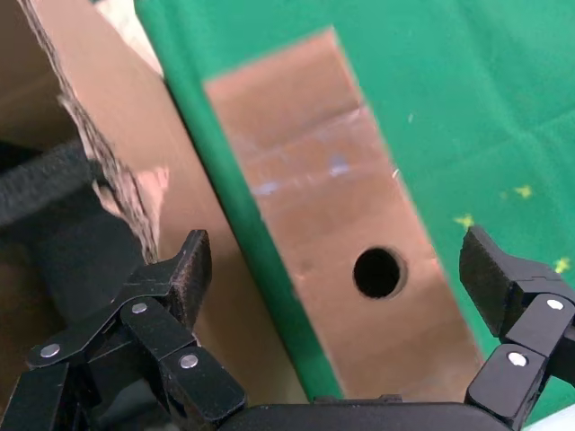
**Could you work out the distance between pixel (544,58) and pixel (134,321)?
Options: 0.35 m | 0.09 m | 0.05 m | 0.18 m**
0.35 m

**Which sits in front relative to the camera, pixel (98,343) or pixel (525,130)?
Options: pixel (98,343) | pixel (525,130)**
pixel (98,343)

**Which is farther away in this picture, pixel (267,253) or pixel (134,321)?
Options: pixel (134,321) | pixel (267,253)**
pixel (267,253)

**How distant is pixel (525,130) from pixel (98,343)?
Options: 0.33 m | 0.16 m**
0.33 m

